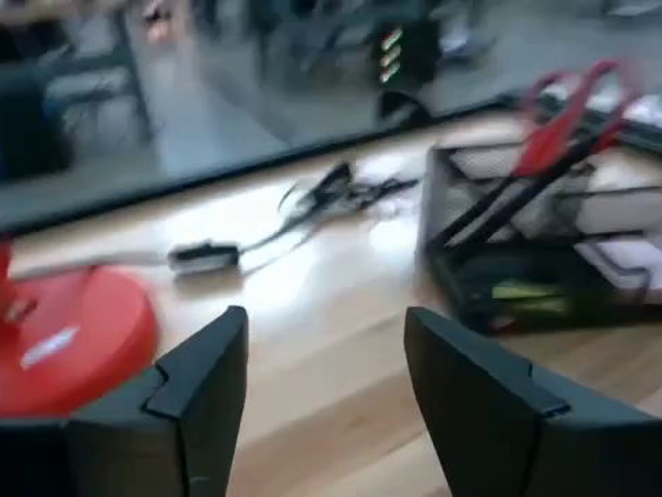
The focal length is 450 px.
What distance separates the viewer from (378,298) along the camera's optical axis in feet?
1.146

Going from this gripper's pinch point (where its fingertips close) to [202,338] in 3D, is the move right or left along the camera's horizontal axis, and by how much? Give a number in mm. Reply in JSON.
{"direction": "left", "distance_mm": 25}

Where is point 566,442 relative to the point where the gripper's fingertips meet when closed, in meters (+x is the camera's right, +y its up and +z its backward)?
(0.028, -0.003, 0.053)

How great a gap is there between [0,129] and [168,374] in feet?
10.381

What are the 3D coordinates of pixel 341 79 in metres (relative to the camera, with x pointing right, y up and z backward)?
(0.084, 1.486, -3.961)

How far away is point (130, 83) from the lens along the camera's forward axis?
3.132 m

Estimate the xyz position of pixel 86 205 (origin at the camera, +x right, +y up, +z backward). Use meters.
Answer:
(-0.268, 0.048, -0.467)

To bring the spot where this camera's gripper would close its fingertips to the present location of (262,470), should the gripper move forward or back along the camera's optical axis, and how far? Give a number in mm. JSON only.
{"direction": "forward", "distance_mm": 124}

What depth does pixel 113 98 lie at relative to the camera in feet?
10.225

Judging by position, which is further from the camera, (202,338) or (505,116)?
(505,116)

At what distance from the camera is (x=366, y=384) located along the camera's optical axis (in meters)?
0.280

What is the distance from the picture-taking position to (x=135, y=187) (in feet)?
1.627

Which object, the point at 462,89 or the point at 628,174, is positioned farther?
the point at 462,89

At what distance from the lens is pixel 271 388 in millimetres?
277

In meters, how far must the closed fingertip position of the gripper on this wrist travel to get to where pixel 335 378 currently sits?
0.185

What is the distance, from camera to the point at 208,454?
70 millimetres

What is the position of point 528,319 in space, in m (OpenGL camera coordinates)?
(0.139, -0.050, -0.326)

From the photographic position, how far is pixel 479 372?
75 millimetres

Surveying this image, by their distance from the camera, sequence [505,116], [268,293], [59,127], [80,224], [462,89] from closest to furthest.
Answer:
[268,293] → [80,224] → [505,116] → [59,127] → [462,89]

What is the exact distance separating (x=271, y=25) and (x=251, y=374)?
12.467 feet

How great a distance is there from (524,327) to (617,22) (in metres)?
4.972

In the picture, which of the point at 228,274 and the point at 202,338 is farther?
the point at 228,274

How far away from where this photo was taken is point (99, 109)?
307.2 centimetres

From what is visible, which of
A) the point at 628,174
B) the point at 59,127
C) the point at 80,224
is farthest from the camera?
the point at 59,127

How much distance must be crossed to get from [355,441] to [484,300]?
0.148 metres

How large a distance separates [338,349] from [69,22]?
3.350 meters

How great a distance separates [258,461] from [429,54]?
3.571m
